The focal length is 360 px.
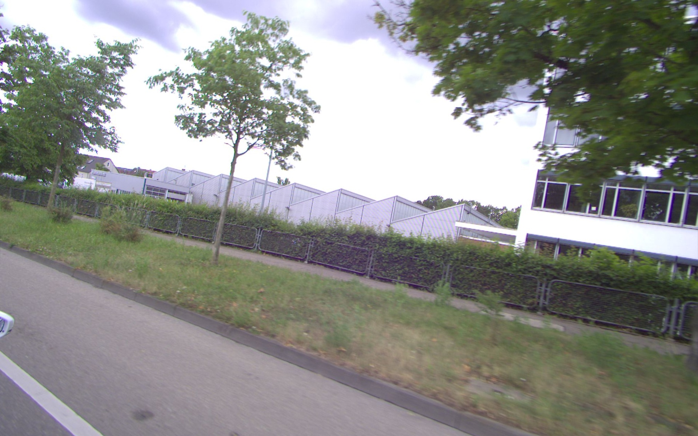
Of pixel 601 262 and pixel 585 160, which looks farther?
pixel 601 262

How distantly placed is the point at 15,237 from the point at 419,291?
33.5ft

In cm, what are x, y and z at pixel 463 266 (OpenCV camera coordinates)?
(320, 107, 1017)

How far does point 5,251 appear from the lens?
8.15 m

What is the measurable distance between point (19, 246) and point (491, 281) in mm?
11497

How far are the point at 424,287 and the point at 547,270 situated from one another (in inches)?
129

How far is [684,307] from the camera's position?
7.73 metres

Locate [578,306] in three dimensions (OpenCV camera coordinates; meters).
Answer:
(5.54, 1.84, 8.70)

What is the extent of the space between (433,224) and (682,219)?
27.4m

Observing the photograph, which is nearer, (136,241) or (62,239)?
(62,239)

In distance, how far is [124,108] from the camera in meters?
13.1

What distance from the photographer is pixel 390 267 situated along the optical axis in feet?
37.3

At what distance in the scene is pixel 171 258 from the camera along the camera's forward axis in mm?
8007

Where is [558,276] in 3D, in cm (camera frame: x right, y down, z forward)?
(522, 118, 900)

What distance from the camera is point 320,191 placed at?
63.2m

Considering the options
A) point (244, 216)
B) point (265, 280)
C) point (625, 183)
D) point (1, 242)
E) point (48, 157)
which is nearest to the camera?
point (625, 183)

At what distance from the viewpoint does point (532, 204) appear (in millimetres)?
21374

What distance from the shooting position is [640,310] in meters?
8.32

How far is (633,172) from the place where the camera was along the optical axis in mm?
5192

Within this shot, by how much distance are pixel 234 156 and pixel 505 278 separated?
7.49 metres

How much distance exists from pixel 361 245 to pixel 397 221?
35737 millimetres

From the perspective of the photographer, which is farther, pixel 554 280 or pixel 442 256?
pixel 442 256

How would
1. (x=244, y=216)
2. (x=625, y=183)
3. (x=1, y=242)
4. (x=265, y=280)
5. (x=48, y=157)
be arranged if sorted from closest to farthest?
(x=625, y=183), (x=265, y=280), (x=1, y=242), (x=244, y=216), (x=48, y=157)
